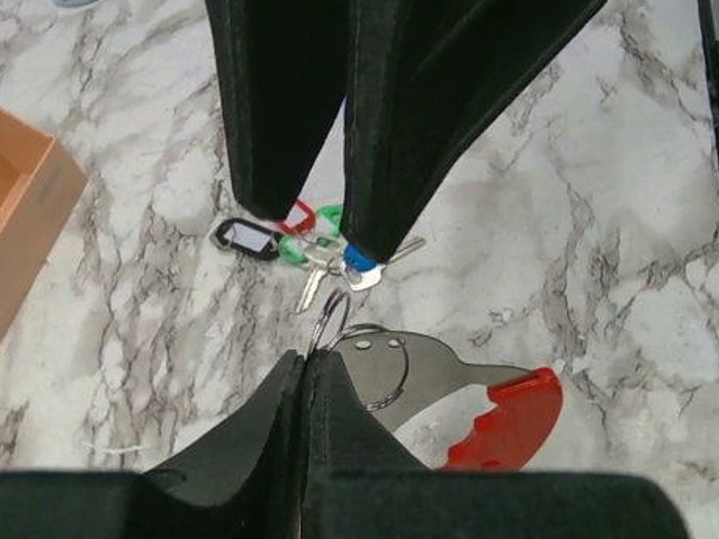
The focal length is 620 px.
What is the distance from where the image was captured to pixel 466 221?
0.367 metres

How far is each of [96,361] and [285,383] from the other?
0.280m

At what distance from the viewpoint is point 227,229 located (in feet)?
1.278

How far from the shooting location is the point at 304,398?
10.9 centimetres

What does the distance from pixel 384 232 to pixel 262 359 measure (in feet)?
0.753

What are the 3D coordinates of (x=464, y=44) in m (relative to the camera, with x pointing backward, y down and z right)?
(-0.124, -0.045, 0.021)

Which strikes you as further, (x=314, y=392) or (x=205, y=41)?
(x=205, y=41)

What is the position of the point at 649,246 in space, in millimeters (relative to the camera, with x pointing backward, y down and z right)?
(-338, -12, 157)

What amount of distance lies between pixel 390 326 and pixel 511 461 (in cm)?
13.5

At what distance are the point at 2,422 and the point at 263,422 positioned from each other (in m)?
0.319

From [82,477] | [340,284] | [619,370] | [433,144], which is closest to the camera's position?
[82,477]

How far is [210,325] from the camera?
35.6 centimetres

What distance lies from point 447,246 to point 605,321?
9.5 centimetres

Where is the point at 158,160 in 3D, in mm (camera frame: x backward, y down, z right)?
(-444, -79, -146)

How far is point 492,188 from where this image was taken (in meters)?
0.377

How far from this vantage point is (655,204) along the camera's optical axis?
1.155 feet

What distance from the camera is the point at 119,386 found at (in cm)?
34.3

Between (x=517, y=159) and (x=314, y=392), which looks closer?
(x=314, y=392)

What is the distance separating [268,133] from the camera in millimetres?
140

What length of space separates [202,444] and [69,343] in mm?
318

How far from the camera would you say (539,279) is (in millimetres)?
337

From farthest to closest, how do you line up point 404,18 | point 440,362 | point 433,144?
1. point 440,362
2. point 433,144
3. point 404,18

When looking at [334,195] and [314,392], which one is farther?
[334,195]
